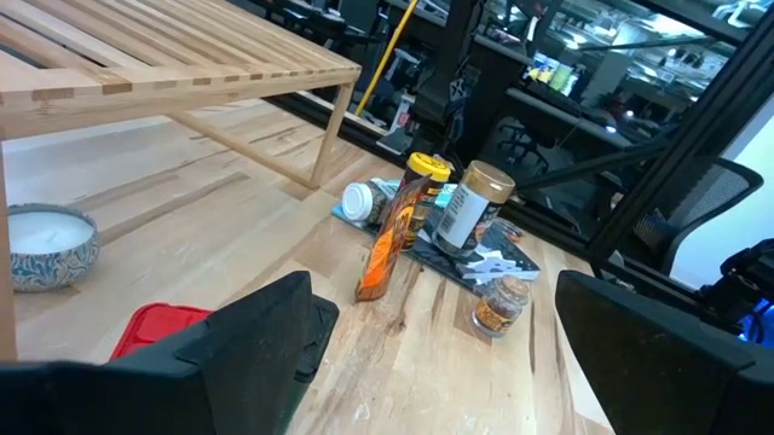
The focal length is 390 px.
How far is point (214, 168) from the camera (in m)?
0.467
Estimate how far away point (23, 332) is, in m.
0.229
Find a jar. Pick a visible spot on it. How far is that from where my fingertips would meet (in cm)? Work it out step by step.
Where the fingertips would meet: pixel (426, 290), depth ~ 11.0 cm
Jar: pixel (485, 189), depth ~ 44.1 cm
Forward = object depth - fingertip depth = 44.1 - 11.0 = 33.1 cm
Right of the fingertips ~ 9.7 cm
Down from the fingertips ~ -5.6 cm
Straight-line distance = sqrt(forward**2 + right**2 + down**2) = sqrt(33.1**2 + 9.7**2 + (-5.6)**2) = 34.9 cm
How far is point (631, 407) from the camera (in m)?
0.077
